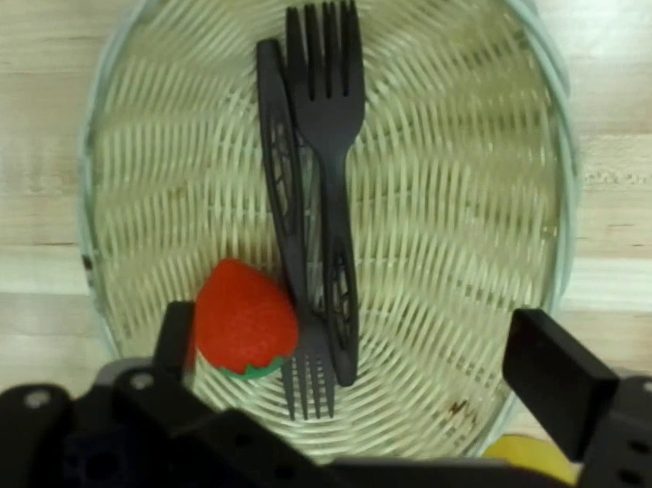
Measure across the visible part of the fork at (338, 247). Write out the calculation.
Physical span ≈ 15.2 cm
Edge pixels: (321, 26), (349, 385)
Span in the image = √((349 - 321)² + (385 - 26)²) = 360 px
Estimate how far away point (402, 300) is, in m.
0.26
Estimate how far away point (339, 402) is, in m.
0.28
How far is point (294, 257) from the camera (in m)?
0.24
